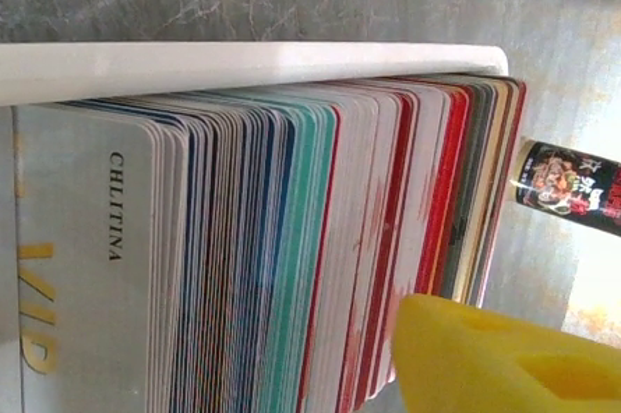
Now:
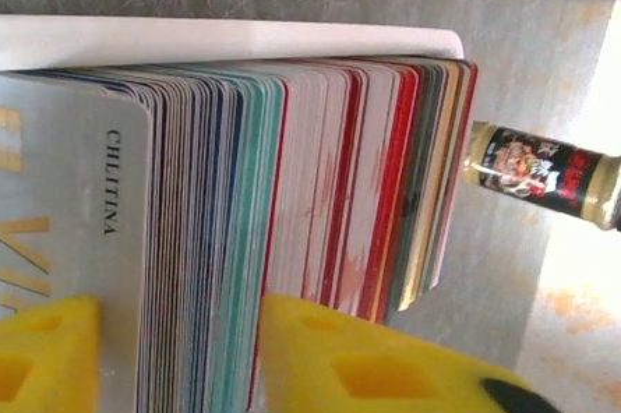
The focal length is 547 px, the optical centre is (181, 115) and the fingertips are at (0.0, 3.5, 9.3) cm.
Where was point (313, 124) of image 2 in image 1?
[363, 152]
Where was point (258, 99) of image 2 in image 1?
[310, 128]
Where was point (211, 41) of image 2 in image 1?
[254, 65]
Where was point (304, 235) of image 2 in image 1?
[352, 268]
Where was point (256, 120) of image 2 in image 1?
[307, 150]
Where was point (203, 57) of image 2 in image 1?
[247, 83]
